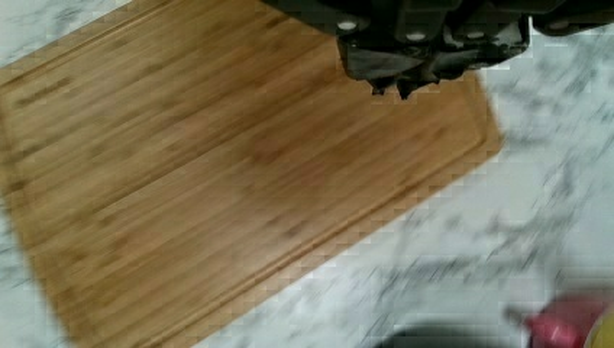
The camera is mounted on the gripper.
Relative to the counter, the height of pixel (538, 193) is 0.000 m.
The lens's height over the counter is 0.403 m.
